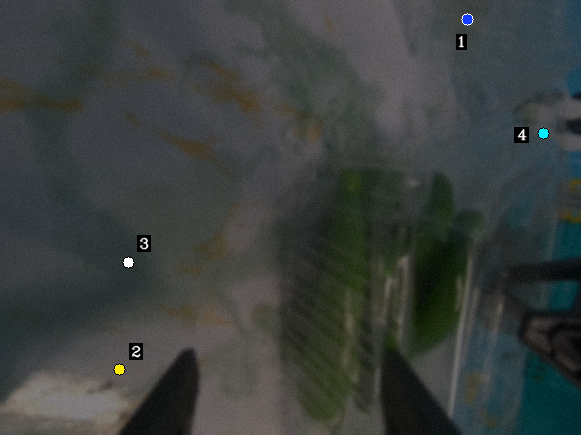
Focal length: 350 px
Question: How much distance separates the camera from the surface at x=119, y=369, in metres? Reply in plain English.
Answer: I'd say 0.113m.

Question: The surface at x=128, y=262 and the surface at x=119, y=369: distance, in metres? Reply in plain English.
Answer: It comes to 0.033m.

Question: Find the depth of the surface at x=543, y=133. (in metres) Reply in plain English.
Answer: 0.475m from the camera.

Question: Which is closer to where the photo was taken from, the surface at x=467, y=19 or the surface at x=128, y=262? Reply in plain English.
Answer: The nearer one is the surface at x=128, y=262.

